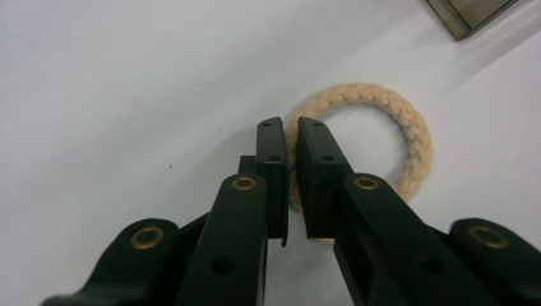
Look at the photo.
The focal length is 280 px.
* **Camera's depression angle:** 81 degrees
